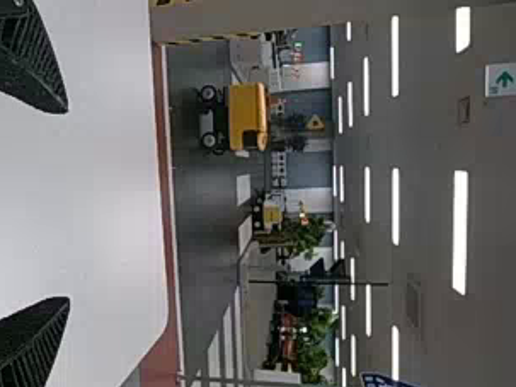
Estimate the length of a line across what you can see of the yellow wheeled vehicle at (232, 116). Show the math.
True size ≈ 70.8 cm
Edge pixels: (231, 86), (234, 149)
Size in pixels = √((234 - 231)² + (149 - 86)²) = 63 px
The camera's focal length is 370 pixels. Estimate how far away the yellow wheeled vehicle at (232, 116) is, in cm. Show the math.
Depth = focal length × true size / size in pixels = 370 × 70.8 / 63 = 415.8 cm
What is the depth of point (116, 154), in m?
0.52
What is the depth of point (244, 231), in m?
7.77
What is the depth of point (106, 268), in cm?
48.2
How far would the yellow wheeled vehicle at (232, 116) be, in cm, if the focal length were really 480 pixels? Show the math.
Depth = focal length × true size / size in pixels = 480 × 70.8 / 63 = 539.4 cm
